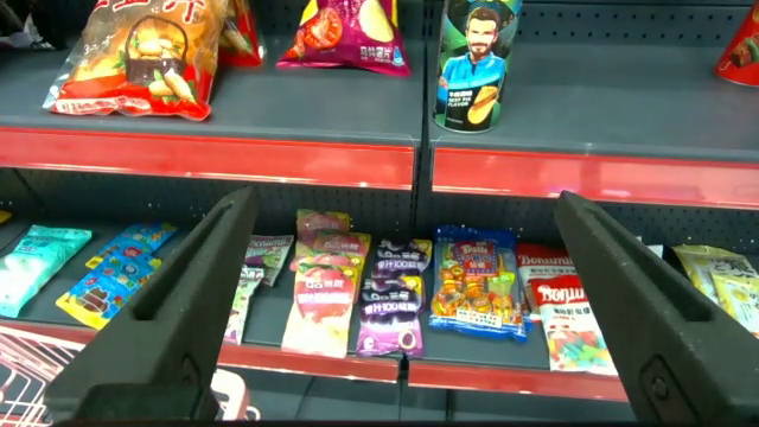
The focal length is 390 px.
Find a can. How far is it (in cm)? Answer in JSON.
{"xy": [480, 21], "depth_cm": 30.7}
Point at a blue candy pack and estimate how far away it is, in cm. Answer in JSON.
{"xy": [49, 247], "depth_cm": 77.8}
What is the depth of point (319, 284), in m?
0.706
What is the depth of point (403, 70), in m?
0.474
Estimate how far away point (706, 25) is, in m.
0.532
